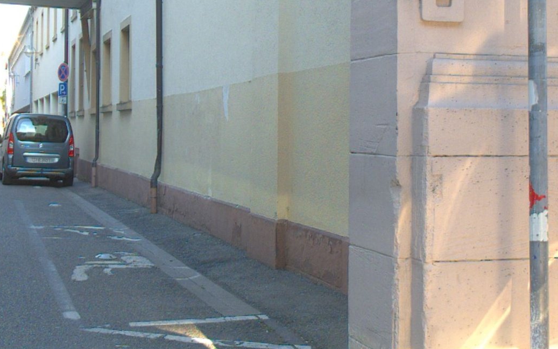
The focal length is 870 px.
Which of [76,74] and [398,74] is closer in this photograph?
[398,74]

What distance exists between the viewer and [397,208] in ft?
10.4

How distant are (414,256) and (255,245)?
5.62 m

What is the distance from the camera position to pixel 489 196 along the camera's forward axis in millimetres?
3064

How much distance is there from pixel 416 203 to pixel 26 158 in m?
19.7

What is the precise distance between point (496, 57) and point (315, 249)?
4.37 metres

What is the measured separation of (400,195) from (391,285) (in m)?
0.32

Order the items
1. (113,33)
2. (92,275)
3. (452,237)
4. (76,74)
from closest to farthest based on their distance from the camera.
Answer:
(452,237) < (92,275) < (113,33) < (76,74)

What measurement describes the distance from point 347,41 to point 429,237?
12.6 feet

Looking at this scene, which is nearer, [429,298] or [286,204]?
[429,298]

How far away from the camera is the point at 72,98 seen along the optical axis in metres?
28.1

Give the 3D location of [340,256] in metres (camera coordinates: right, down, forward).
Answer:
(0.48, 0.60, 6.86)

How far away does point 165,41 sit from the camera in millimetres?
13609

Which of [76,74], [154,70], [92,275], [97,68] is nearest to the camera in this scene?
[92,275]

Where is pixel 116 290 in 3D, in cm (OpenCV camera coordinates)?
(-134, 90, 718)

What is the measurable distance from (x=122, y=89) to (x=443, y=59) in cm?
1531

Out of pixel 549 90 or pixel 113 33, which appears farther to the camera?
pixel 113 33

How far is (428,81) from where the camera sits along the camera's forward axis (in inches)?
122

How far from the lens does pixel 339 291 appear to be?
6828 millimetres

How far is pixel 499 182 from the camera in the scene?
307cm

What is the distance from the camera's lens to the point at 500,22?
3147 mm

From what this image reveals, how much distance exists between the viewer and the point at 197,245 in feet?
33.0

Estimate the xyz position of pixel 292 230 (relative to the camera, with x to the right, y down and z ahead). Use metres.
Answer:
(0.12, 0.48, 8.00)
